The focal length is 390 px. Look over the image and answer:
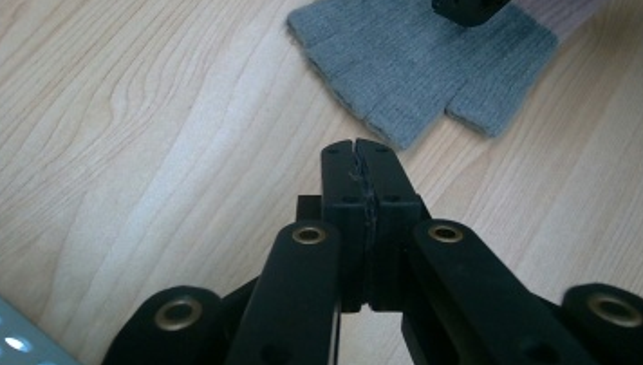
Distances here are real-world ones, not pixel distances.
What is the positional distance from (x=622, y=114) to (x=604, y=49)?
0.040 metres

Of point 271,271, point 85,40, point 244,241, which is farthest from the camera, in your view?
point 85,40

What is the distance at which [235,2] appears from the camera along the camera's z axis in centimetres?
20.8

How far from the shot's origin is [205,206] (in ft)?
0.578

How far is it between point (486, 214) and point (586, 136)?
0.072 metres

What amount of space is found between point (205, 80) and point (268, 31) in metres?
0.042

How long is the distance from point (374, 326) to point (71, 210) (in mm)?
141

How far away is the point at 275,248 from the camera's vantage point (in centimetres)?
7.4

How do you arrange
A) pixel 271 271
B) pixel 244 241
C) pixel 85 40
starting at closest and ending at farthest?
pixel 271 271 < pixel 244 241 < pixel 85 40

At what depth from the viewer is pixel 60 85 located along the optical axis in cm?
18.8

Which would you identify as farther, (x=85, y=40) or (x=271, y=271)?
(x=85, y=40)

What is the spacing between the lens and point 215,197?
17.7cm

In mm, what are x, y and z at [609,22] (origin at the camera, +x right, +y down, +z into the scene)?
(166, -92, 221)

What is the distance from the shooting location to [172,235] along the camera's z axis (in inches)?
6.75

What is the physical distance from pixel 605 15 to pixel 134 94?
0.262 meters

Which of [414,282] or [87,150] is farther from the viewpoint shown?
[87,150]

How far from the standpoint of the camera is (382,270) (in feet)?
0.288

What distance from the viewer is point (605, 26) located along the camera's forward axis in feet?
0.721

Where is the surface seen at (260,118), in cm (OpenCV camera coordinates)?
(-2.9, -3.1, 19.0)

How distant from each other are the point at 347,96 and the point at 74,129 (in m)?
0.128

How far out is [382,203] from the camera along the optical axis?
0.279 ft

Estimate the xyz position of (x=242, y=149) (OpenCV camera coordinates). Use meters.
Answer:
(-0.037, -0.016, 0.185)

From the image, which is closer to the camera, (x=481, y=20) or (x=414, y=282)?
(x=414, y=282)
